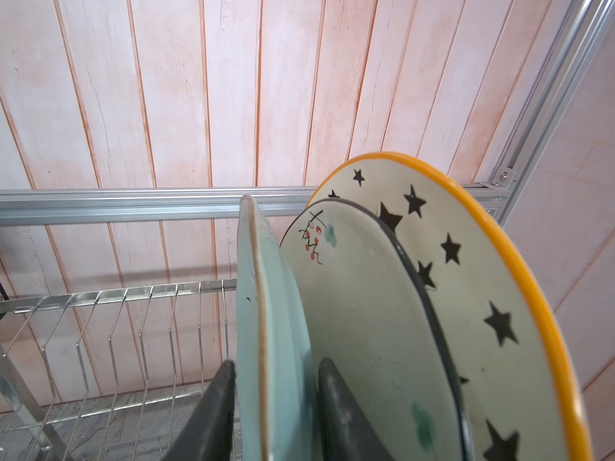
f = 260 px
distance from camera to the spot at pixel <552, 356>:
3.1 inches
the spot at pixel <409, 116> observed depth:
16.1 inches
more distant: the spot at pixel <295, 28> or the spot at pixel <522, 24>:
the spot at pixel <522, 24>
